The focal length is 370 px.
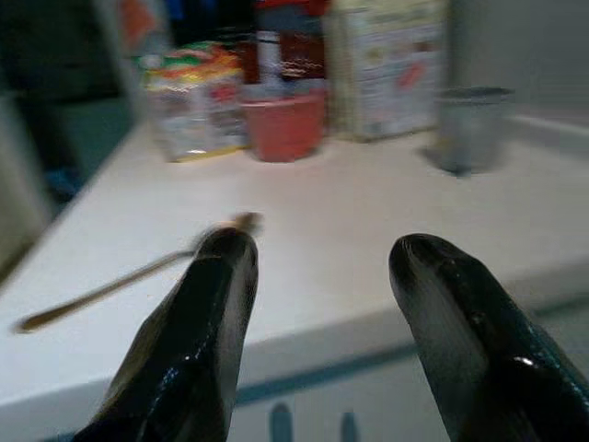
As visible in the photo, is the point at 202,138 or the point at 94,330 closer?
the point at 94,330

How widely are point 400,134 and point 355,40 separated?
0.145 metres

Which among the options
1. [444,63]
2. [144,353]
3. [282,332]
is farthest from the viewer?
[444,63]

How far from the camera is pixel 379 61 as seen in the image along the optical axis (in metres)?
0.493

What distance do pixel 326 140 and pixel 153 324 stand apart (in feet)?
1.756

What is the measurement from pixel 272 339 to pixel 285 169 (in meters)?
0.299

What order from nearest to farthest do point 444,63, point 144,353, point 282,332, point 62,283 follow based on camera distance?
point 144,353, point 282,332, point 62,283, point 444,63

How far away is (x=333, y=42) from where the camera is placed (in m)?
0.524

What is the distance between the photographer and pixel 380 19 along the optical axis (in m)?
0.473

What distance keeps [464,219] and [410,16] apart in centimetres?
30.9

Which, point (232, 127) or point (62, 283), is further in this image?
point (232, 127)

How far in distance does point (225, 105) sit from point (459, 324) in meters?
0.545

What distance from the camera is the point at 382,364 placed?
259 mm

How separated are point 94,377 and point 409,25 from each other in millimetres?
506

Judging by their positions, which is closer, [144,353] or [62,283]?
[144,353]

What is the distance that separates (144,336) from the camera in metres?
0.065

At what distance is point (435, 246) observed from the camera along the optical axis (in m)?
0.088

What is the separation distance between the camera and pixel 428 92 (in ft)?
1.726

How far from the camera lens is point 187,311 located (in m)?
0.066

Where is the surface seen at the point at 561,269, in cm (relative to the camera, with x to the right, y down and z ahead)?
(17.6, 3.4, 24.5)

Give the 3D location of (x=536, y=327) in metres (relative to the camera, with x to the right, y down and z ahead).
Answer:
(0.042, 0.019, 0.064)

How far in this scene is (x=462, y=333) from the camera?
6.7 centimetres

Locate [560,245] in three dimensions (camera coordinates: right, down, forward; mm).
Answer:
(187, 20, 262)
